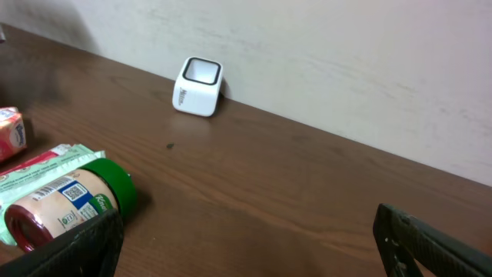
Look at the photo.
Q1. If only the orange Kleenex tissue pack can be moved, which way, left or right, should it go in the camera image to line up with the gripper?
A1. Right

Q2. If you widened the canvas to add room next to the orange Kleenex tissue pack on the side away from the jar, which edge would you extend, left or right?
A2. Left

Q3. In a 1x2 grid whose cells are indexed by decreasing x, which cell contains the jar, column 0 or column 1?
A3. Column 1

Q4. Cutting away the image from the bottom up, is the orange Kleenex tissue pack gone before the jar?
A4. No

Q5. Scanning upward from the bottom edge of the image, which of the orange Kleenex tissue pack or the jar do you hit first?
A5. The jar

